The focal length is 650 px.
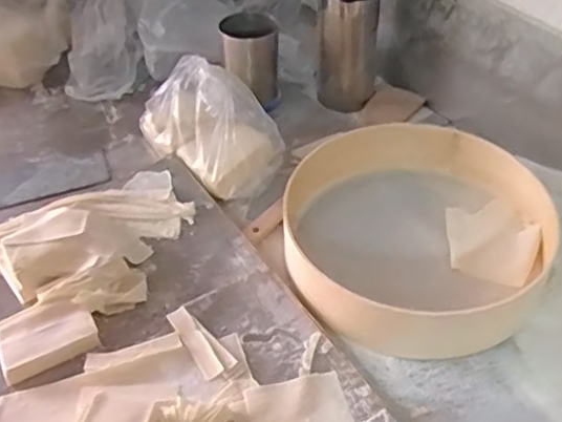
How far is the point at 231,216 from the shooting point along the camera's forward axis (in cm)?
83.5

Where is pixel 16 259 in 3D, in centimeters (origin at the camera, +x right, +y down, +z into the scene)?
(-28.2, 5.2, 69.9)

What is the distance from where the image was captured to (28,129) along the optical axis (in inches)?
37.81

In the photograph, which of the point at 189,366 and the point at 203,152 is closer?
the point at 189,366

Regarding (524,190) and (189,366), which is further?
(524,190)

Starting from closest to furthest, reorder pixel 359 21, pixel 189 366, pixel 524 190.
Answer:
pixel 189 366 < pixel 524 190 < pixel 359 21

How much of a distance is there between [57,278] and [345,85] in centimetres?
51.2

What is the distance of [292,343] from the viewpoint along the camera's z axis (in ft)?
2.158

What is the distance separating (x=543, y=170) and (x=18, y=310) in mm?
639

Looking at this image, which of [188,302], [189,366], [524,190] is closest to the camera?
[189,366]

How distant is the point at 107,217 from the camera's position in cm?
78.0

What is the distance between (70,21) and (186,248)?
0.522 metres

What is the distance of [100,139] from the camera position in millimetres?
942

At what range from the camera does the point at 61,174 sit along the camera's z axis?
87.8 cm

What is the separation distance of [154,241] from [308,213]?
7.65 inches

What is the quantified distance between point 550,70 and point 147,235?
0.527 meters

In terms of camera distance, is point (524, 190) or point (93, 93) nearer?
point (524, 190)

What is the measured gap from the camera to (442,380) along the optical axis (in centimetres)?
65.3

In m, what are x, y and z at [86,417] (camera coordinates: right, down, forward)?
(-0.167, 0.177, 0.563)

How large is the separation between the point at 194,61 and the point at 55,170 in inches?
9.44

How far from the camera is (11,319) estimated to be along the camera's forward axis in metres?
0.661

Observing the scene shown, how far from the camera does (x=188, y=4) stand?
100.6 cm

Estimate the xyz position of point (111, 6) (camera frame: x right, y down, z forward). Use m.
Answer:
(-0.272, -0.327, 1.050)
